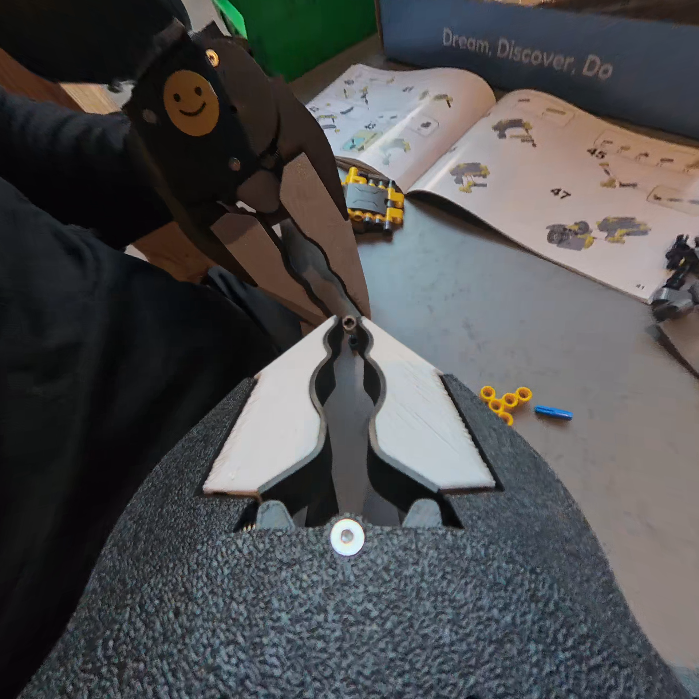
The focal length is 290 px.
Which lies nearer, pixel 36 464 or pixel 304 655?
pixel 304 655

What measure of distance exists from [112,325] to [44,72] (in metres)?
0.14

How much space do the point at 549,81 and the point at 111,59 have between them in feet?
1.01

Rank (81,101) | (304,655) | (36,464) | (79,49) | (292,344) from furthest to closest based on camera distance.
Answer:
(81,101), (292,344), (36,464), (79,49), (304,655)

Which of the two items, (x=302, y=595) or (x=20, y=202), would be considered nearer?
(x=302, y=595)

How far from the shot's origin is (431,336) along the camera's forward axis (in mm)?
193

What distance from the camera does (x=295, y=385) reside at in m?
0.09

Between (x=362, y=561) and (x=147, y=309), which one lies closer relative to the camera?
(x=362, y=561)

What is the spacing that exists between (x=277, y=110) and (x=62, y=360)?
0.593 feet

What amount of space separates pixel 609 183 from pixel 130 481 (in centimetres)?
36.1

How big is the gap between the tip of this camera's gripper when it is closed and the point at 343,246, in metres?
0.05

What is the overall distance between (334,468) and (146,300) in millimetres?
187

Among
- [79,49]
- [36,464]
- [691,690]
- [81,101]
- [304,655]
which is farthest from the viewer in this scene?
[81,101]

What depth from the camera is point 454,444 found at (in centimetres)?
7.3

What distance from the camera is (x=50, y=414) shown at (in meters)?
0.16

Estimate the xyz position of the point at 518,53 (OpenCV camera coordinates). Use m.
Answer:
(0.138, -0.242, 0.240)

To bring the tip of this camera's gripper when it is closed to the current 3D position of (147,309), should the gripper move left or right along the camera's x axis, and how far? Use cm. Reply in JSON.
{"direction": "left", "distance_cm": 14.9}

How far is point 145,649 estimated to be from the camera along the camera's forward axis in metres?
0.04

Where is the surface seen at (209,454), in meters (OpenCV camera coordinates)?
(-0.034, 0.025, 0.070)

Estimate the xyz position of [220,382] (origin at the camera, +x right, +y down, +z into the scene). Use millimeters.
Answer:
(-99, 25, 224)

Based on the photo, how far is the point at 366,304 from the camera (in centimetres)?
19.1

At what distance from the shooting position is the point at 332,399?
191 mm

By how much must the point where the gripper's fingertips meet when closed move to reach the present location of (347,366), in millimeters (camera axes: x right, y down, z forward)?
(-1, 25, 45)

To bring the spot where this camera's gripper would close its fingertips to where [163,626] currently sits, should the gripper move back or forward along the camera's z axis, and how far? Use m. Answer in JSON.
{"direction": "back", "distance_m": 0.111}

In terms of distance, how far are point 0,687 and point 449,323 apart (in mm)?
287

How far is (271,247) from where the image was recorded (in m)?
0.17

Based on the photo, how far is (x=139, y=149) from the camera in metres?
0.15
